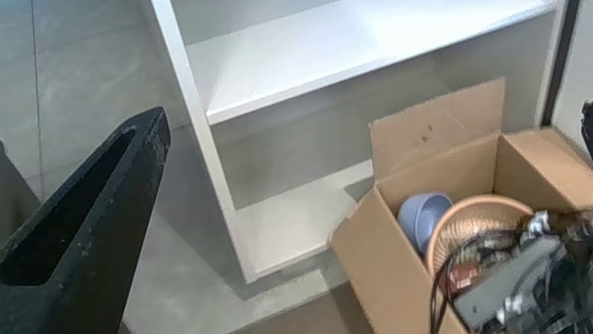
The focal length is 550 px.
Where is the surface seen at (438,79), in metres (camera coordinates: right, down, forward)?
(0.316, -0.195, 1.178)

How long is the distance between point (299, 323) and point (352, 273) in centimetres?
17.3

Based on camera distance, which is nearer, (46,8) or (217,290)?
(217,290)

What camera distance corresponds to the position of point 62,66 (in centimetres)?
162.6

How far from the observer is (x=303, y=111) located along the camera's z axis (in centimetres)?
114.7

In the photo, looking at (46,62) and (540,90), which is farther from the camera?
(46,62)

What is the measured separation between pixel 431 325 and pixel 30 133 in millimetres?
1160

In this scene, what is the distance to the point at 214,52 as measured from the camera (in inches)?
29.79

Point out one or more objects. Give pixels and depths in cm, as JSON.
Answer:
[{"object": "cardboard box", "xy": [403, 297], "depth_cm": 74.6}]

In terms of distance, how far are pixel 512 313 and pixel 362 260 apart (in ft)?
0.746

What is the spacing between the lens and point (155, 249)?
110.1cm

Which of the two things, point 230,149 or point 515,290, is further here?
point 230,149

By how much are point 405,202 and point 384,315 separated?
193mm

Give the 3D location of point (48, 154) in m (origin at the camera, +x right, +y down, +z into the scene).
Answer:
(-0.599, -0.032, 1.359)

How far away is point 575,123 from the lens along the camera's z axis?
0.855 m

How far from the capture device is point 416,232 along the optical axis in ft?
2.733

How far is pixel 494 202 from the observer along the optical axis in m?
0.836

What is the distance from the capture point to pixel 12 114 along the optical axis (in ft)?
4.892
